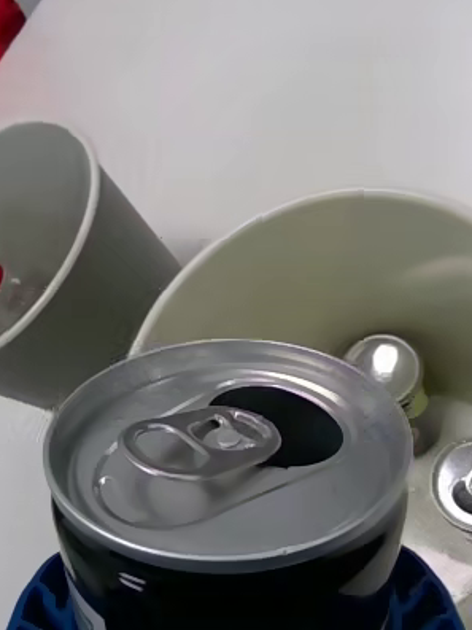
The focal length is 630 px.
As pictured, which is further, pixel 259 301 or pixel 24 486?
pixel 24 486

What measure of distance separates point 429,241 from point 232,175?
395 millimetres

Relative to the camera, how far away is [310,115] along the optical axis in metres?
0.657

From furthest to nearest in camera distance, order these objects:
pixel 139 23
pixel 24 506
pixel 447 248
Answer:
pixel 139 23
pixel 24 506
pixel 447 248

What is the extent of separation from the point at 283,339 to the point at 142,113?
50.5cm

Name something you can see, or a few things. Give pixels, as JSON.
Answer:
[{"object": "can", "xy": [231, 533]}]

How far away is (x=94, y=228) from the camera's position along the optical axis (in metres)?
0.398

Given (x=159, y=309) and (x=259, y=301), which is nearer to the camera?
(x=159, y=309)

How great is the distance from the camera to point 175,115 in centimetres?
75.8

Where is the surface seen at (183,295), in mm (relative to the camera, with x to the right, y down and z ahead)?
(-28, -10, 334)

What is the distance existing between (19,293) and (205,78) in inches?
16.07

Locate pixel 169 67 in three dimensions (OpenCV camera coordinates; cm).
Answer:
(-8.5, -31.3, 80.6)

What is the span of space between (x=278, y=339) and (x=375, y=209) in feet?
0.361

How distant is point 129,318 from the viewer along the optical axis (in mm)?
444

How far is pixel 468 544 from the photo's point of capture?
40.2 centimetres

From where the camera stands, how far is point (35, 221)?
53.2cm

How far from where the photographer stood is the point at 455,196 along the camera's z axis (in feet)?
1.772

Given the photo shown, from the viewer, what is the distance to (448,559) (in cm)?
40.6
